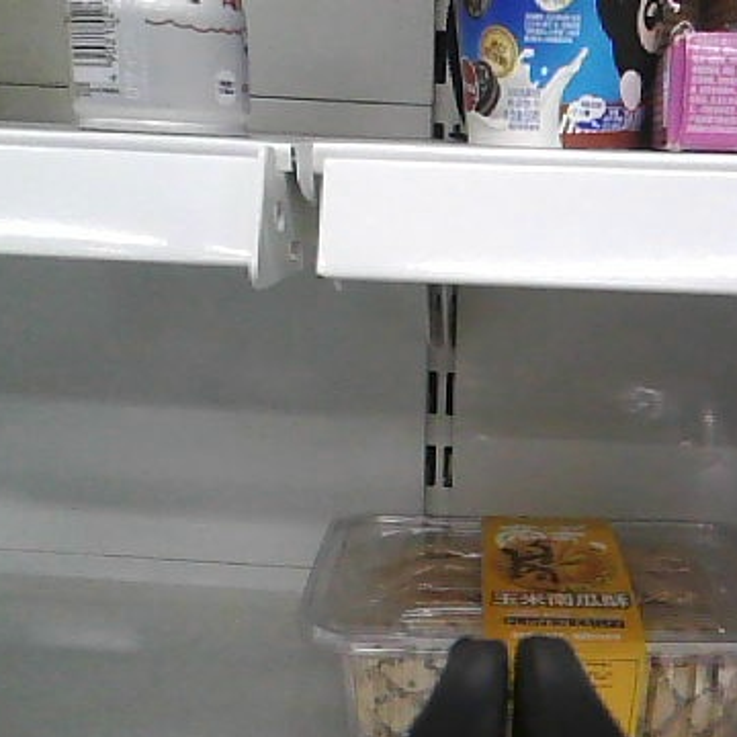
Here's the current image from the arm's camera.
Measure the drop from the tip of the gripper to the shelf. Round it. The tips are 24 centimetres up.
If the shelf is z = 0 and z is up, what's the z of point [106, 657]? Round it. It's 0 centimetres up.
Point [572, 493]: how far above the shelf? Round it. It's 8 centimetres up.
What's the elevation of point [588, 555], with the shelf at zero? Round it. Its height is 10 centimetres.
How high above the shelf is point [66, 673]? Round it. It's 0 centimetres up.
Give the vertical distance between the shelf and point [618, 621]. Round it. Its height is 9 centimetres.
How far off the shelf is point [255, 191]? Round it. It's 29 centimetres up.
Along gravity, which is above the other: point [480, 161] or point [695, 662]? Point [480, 161] is higher.
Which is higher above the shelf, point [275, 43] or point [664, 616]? Point [275, 43] is higher.
